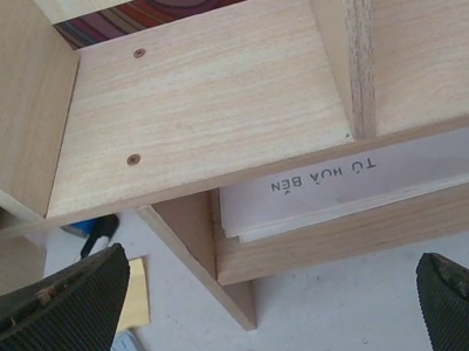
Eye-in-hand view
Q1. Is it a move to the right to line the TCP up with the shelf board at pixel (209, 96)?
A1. no

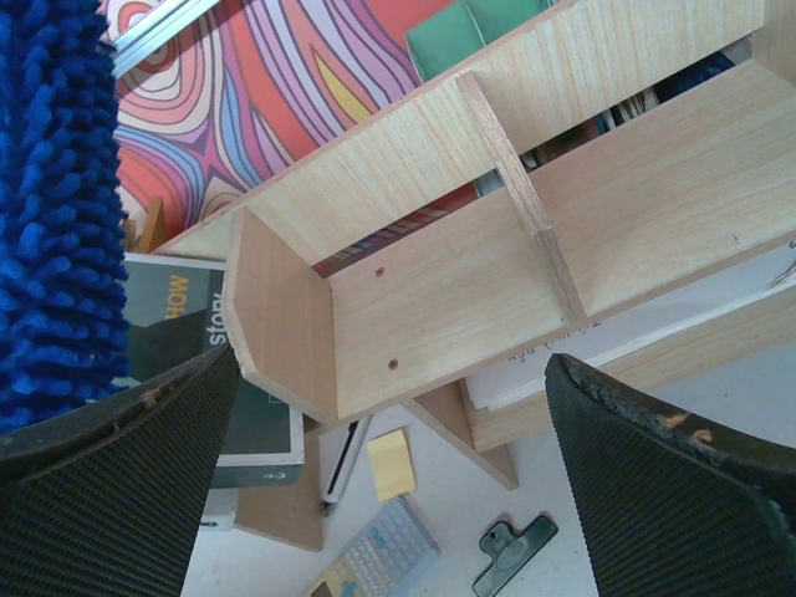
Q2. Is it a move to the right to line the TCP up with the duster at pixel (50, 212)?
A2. no

